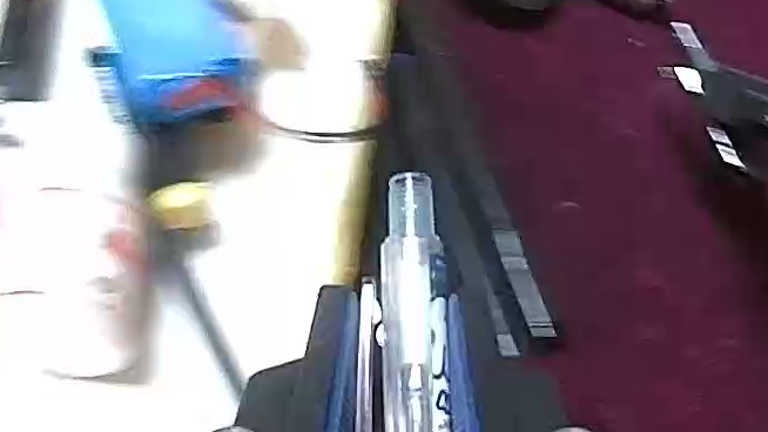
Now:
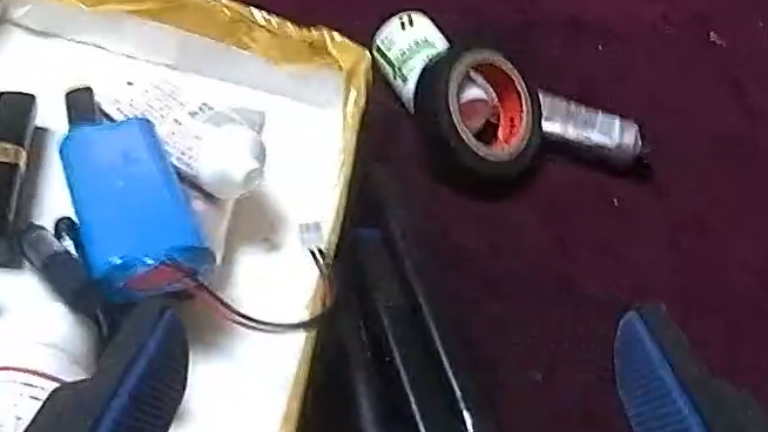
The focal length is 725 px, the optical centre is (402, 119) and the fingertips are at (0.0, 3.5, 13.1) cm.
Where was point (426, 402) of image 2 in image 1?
[460, 223]
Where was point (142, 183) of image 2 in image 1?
[174, 4]
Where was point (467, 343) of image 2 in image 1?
[497, 169]
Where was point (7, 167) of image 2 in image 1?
out of view
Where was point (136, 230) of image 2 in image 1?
[172, 48]
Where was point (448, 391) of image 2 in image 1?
[479, 215]
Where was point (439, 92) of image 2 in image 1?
out of view
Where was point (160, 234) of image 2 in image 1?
[198, 50]
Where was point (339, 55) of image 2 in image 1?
out of view
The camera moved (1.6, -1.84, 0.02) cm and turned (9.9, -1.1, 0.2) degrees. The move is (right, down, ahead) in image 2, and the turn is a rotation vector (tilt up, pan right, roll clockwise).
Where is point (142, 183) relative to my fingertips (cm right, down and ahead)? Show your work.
Same point in image 1: (174, 4)
Lens distortion: too large to triangulate
Depth by eye ~ 21.3 cm
Right of the camera ~ -8.0 cm
Down from the camera ~ 2.0 cm
Offset = (right, down, depth) - fingertips = (-8.0, 2.0, 21.3) - (0.0, 3.5, 13.1) = (-8.0, -1.5, 8.2) cm
Between the fingers? no
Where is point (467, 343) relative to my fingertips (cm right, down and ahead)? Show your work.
Same point in image 1: (497, 169)
Lens distortion: small
Corrected for the turn = (497, 169) rotated by (-9.9, 1.1, -0.2) degrees = (514, 298)
Shift in x = 514 - 467 = 47 px
Pixels from centre = 514 - 402 = 112 px
Depth = (focal length * move right - pixels from centre * move ahead) / shift = (725 * 1.6 - 112 * 0.02) / 47 = (1160 - 2.24) / 47 = 1157.76 / 47 = 24.6 cm
Right of the camera ~ 2.3 cm
Down from the camera ~ 7.9 cm
Offset = (right, down, depth) - fingertips = (2.3, 7.9, 24.6) - (0.0, 3.5, 13.1) = (2.3, 4.4, 11.5) cm
Between the fingers? no
